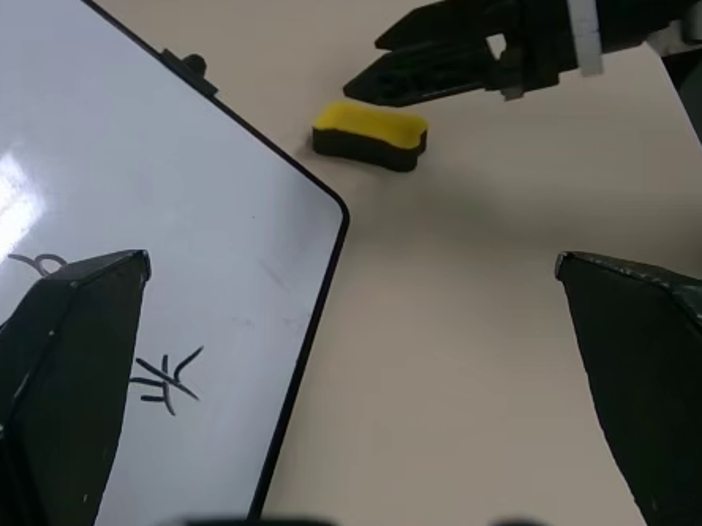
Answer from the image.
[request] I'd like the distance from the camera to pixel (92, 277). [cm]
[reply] 7.9
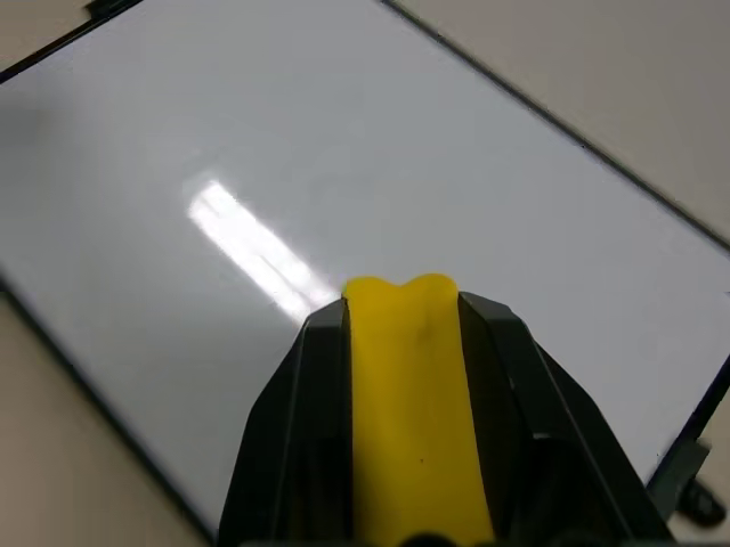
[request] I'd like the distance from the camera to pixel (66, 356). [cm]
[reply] 14.3
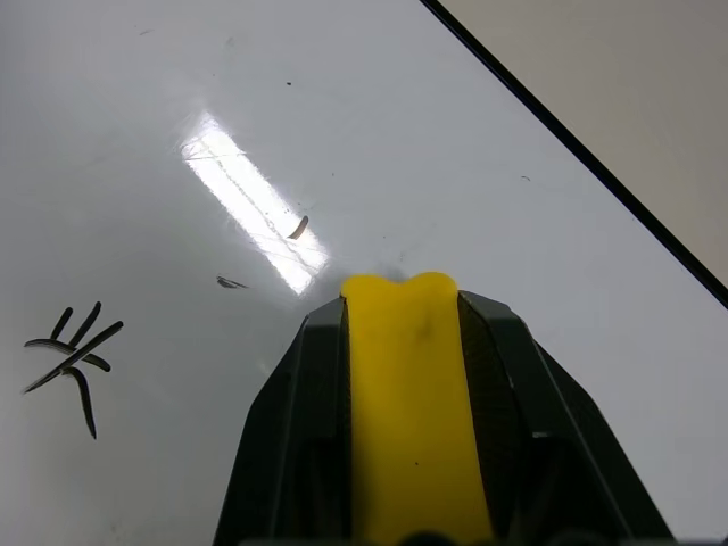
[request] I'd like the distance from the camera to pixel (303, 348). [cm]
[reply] 7.5
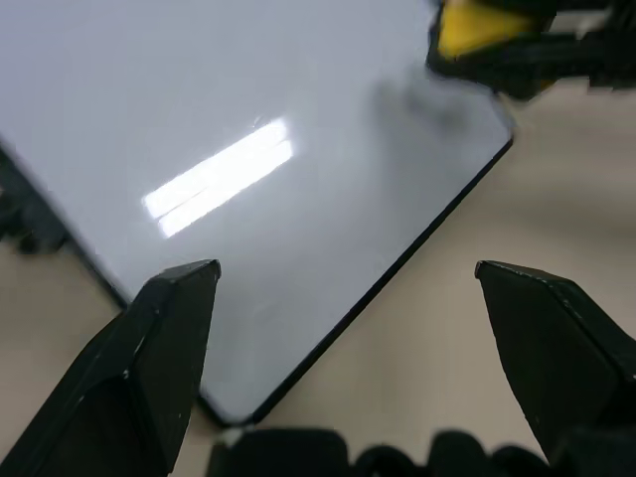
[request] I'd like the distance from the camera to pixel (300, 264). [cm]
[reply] 16.9
